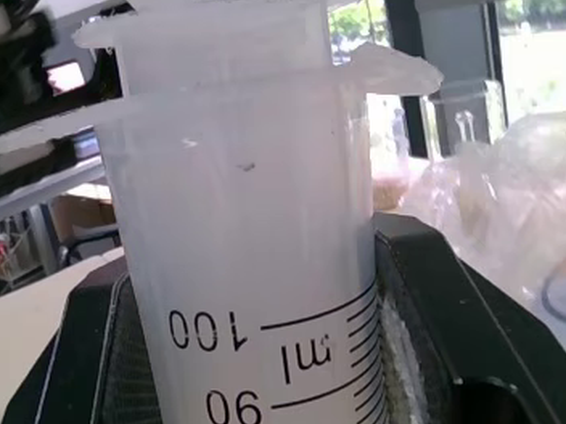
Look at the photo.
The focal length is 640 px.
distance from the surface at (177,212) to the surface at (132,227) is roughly 0.8 centimetres
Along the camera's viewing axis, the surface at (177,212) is 7.4 centimetres out.
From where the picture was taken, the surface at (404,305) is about 7.6 centimetres away.
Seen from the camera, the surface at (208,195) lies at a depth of 7.2 centimetres.
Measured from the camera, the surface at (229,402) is 7.8 centimetres away.
